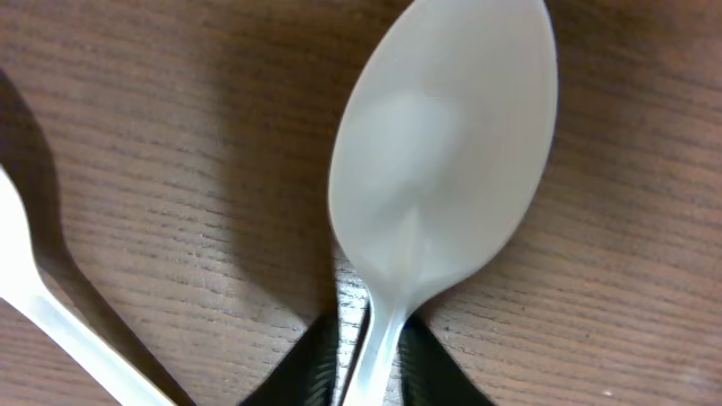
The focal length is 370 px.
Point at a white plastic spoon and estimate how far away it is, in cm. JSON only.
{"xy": [447, 129], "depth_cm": 6.9}
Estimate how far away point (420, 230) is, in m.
0.079
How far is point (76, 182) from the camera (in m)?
0.079
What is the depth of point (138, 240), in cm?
8.5
